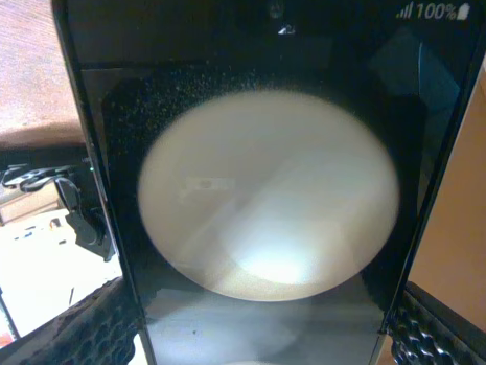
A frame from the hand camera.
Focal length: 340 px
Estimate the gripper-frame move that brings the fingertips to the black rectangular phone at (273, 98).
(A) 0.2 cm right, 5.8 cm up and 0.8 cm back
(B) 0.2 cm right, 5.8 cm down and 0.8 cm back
A
